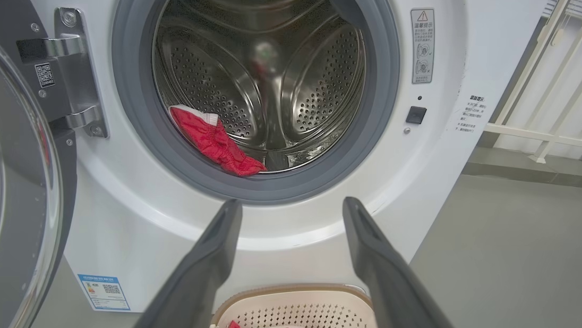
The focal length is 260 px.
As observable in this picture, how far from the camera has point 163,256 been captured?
41.5 cm

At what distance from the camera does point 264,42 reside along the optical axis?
0.55m

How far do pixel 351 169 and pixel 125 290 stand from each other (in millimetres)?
452

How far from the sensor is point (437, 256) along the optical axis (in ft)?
2.50

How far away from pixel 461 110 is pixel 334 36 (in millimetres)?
332

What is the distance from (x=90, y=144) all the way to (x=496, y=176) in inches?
63.71

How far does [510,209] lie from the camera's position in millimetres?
1031

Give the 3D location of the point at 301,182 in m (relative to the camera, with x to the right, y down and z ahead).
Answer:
(0.017, 0.028, 0.398)

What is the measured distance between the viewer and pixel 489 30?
0.28 metres

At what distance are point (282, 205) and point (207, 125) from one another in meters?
0.18

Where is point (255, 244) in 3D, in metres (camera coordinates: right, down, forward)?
(-0.059, 0.134, 0.428)

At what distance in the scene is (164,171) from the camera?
36.0 cm

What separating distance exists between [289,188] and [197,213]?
0.15 metres

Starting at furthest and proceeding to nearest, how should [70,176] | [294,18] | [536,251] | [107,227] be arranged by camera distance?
1. [536,251]
2. [294,18]
3. [107,227]
4. [70,176]

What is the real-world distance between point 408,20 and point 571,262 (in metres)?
1.07

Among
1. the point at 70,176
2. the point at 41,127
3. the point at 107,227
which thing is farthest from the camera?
the point at 107,227

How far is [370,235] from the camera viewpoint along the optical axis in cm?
8.2

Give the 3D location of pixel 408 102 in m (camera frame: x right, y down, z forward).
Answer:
(0.154, -0.081, 0.336)

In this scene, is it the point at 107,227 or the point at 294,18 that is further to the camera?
the point at 294,18

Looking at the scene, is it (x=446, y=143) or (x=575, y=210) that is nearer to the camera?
(x=446, y=143)

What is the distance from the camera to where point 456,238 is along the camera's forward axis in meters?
0.84

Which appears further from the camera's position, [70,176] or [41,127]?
[70,176]

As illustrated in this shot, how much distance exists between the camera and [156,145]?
1.111 ft
